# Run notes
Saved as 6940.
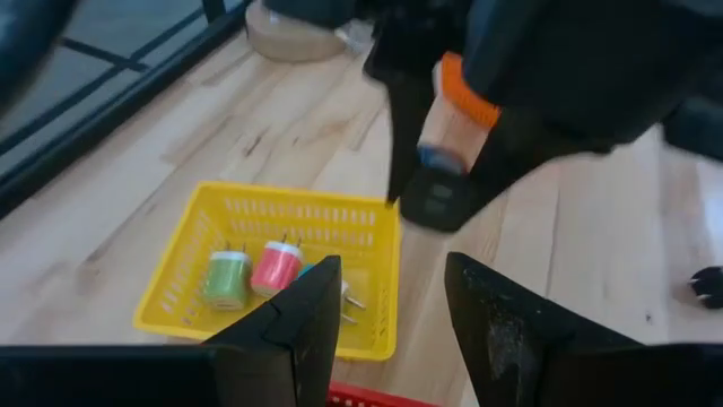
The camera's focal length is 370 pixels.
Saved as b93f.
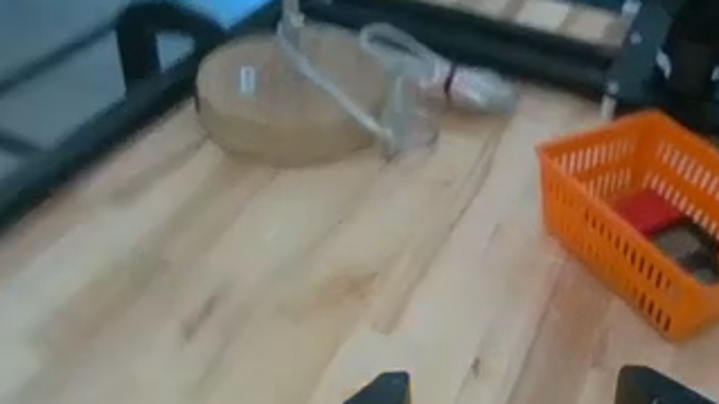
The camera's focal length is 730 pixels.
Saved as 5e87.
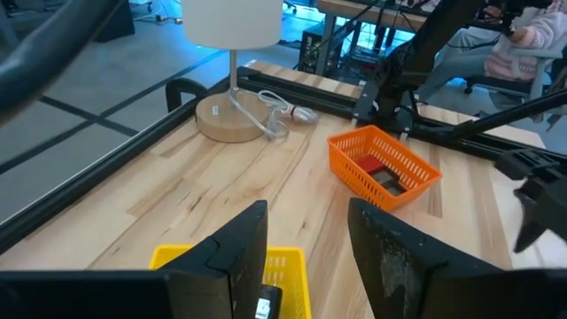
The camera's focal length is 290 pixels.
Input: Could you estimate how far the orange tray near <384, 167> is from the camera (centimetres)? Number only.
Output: 49.9
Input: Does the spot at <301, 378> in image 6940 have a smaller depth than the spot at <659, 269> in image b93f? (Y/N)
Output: Y
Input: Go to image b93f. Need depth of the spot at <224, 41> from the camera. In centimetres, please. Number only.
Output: 62.9
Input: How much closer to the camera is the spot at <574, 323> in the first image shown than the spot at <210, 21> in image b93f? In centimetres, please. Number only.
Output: 57.1
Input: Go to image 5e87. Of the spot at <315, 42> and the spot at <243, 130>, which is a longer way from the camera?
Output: spot at <315, 42>
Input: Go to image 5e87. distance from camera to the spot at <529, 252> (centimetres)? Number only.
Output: 40.4
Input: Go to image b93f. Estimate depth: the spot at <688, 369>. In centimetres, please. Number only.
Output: 38.9
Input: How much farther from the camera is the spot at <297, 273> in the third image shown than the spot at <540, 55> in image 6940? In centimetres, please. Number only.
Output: 20.9
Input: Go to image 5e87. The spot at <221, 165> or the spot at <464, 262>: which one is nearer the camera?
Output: spot at <464, 262>
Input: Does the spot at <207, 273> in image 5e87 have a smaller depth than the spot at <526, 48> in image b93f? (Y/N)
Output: Y
